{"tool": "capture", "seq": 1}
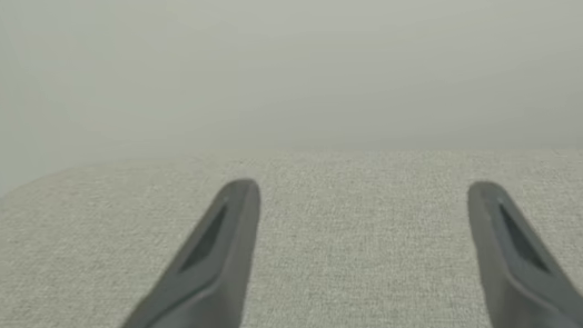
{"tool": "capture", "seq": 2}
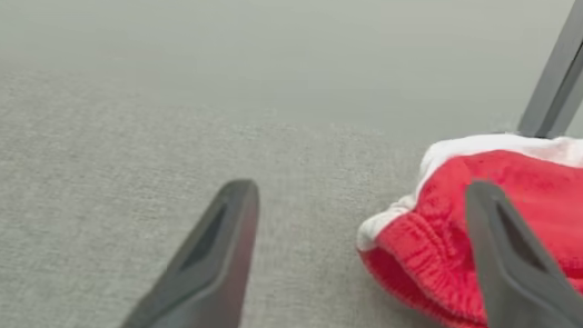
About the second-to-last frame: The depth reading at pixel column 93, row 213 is 41cm.
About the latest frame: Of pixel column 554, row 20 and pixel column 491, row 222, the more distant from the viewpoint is pixel column 554, row 20.
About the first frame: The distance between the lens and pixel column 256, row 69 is 74cm.
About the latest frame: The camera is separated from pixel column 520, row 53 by 58cm.
